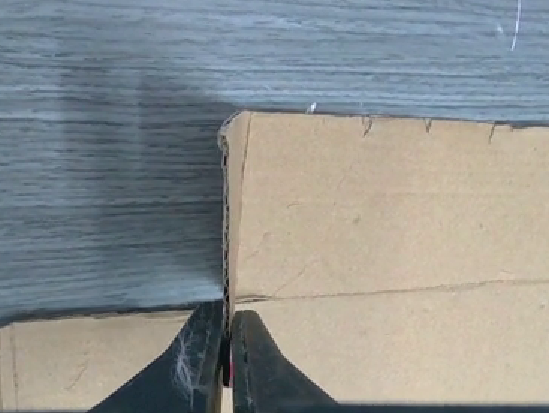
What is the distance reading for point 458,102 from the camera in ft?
0.67

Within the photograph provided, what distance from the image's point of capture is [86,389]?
16.9 centimetres

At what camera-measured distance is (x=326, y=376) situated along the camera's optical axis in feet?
0.67

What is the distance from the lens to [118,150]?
0.16m

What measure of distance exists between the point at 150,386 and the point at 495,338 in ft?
0.60

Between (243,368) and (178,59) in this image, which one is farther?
(178,59)

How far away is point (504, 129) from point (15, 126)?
0.16m

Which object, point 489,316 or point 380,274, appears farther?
point 489,316

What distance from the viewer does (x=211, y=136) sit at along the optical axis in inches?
6.70

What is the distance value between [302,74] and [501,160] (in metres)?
0.09

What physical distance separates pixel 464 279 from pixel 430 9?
96mm

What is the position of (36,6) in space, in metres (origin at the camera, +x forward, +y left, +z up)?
(0.145, 0.059, 0.050)

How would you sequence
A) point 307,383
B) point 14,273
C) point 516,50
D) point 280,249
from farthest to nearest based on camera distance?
1. point 516,50
2. point 280,249
3. point 14,273
4. point 307,383

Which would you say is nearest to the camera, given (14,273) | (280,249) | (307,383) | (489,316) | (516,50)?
(307,383)

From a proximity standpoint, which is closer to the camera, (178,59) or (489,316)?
(178,59)

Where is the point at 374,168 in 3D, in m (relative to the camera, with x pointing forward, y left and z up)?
(0.195, -0.032, 0.012)

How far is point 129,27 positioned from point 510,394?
20.8cm

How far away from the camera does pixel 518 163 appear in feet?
0.72

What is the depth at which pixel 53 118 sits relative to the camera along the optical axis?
151 mm

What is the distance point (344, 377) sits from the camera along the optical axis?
20.8 centimetres

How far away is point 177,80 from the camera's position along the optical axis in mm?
163

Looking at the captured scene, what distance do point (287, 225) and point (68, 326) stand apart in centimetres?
7.3

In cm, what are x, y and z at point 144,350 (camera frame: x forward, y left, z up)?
(17.4, 4.0, -4.4)
